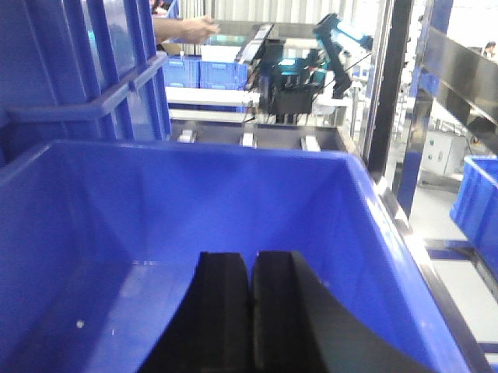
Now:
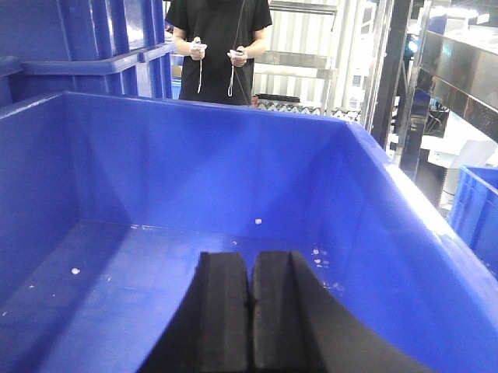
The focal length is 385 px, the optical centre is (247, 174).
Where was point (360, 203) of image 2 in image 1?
[359, 260]
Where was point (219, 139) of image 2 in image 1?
[215, 179]
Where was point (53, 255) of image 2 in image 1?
[57, 305]
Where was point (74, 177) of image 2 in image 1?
[72, 222]
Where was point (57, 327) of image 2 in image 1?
out of view
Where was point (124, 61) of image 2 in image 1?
[114, 97]
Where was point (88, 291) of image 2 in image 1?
[93, 347]
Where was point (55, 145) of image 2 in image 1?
[50, 198]
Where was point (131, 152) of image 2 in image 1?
[127, 195]
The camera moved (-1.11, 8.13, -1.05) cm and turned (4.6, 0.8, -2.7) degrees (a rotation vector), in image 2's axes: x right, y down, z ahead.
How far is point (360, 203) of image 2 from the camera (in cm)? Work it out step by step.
Same point in image 1: (359, 260)
Lens distortion: small
With the camera's turn undone = (359, 260) rotated by (-4.6, -0.8, 2.7) degrees = (351, 298)
Parallax in y = 298 - 203 = 95 px
Pixels from centre = 298 - 174 = 124 px
Depth = (focal length * move down - pixels from centre * move ahead) / parallax = (385 * 8.13 - 124 * (-1.05)) / 95 = (3130.05 - (-130.2)) / 95 = 3260.25 / 95 = 34.3 cm
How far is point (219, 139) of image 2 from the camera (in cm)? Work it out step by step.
Same point in image 1: (215, 179)
Lens distortion: small
With the camera's turn undone = (215, 179) rotated by (-4.6, -0.8, 2.7) degrees = (209, 208)
Parallax in y = 208 - 139 = 69 px
Pixels from centre = 208 - 174 = 34 px
Depth = (focal length * move down - pixels from centre * move ahead) / parallax = (385 * 8.13 - 34 * (-1.05)) / 69 = (3130.05 - (-35.7)) / 69 = 3165.75 / 69 = 45.9 cm
